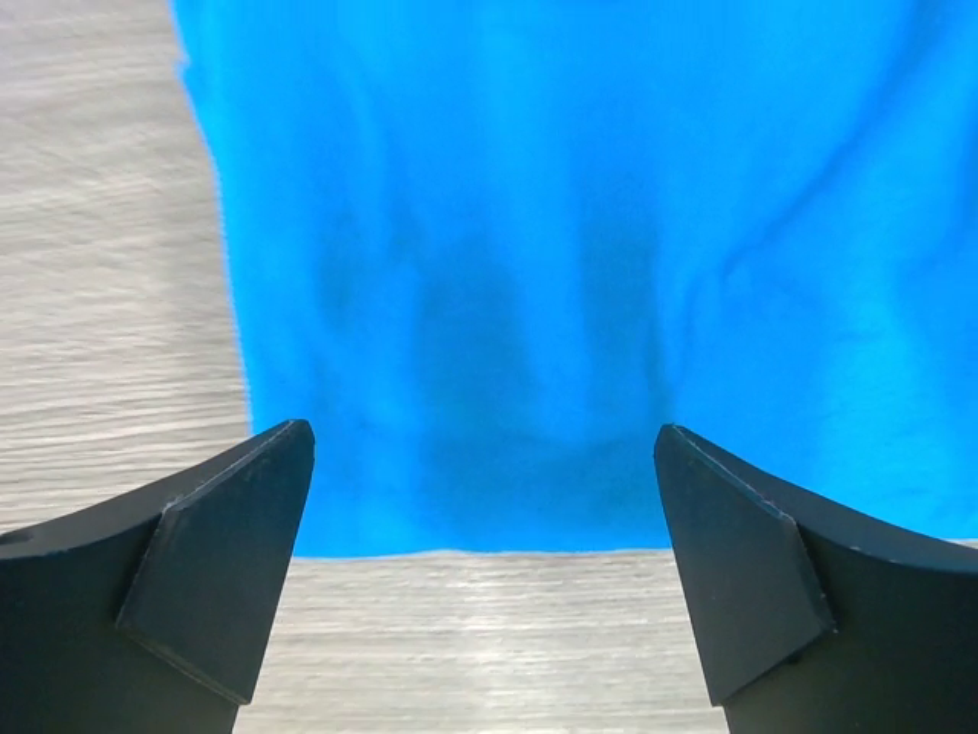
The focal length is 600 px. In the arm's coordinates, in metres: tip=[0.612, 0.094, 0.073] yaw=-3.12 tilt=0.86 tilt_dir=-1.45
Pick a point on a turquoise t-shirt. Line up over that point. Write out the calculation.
Turquoise t-shirt: at (535, 230)
Where the gripper would land: (490, 427)
Gap right in the image ≈ 0.013 m
Gap up in the image ≈ 0.056 m
Image right, in the arm's axes = (cos(yaw), sin(yaw)) = (cos(-3.12), sin(-3.12)) = (-1.000, -0.022)
Image up, in the arm's axes = (-sin(yaw), cos(yaw)) = (0.022, -1.000)
Move = gap right × image right + gap up × image up = 0.013 × (-1.000, -0.022) + 0.056 × (0.022, -1.000) = (-0.012, -0.056) m
Target = tip + move = (0.612, 0.094) + (-0.012, -0.056) = (0.600, 0.038) m
Length of the move = √((-0.012)² + (-0.056)²) = 0.057 m
Already lined up (within 0.02 m)? 0.057 ≥ 0.02, so no
